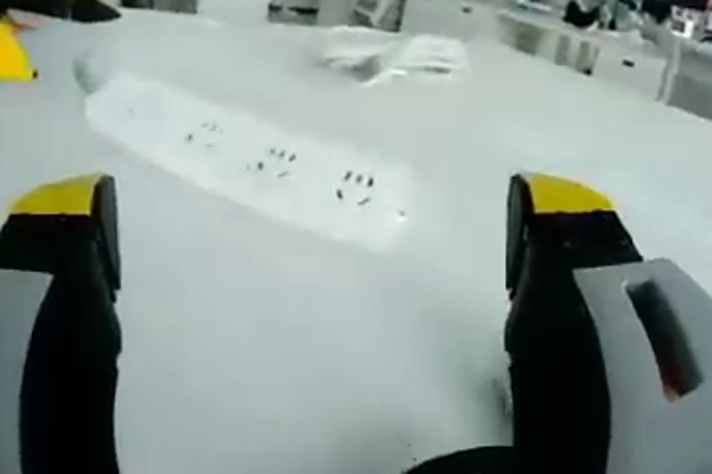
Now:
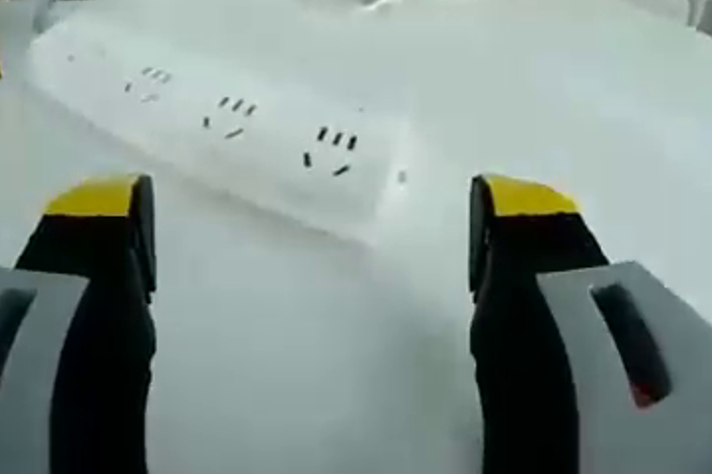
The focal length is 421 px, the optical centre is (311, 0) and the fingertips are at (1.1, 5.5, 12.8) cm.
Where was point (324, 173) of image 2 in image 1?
[350, 204]
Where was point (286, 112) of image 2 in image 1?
[311, 159]
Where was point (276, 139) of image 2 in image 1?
[305, 177]
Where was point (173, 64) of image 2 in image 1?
[195, 108]
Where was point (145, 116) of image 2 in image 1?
[173, 146]
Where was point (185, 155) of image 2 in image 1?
[215, 181]
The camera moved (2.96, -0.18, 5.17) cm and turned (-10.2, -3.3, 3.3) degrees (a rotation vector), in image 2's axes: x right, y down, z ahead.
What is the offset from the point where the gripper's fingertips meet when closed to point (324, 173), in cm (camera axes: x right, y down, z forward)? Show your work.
Match in image 1: (350, 204)
Lens distortion: too large to triangulate
Depth by eye ~ 15.0 cm
Right of the camera ~ 0.5 cm
Down from the camera ~ 6.6 cm
Offset = (right, down, depth) - fingertips = (0.5, 6.6, 15.0) - (1.1, 5.5, 12.8) = (-0.6, 1.1, 2.2) cm
Would the fingertips close on that exact spot? no
